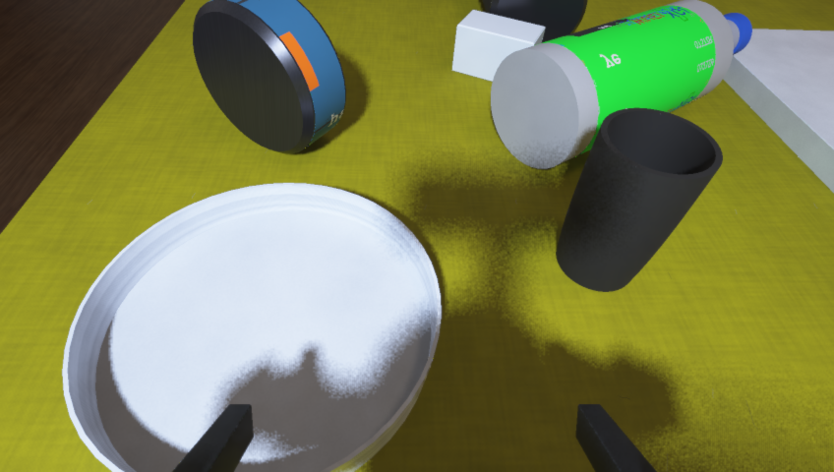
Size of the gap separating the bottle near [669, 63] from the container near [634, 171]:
3.0 centimetres
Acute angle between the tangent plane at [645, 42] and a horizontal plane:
24°
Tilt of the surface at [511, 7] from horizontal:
90°
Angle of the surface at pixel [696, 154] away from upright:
0°
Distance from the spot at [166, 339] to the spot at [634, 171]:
19.3 centimetres
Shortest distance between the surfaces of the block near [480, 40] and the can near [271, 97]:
12.1 centimetres
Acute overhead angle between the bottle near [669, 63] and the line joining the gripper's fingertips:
34°
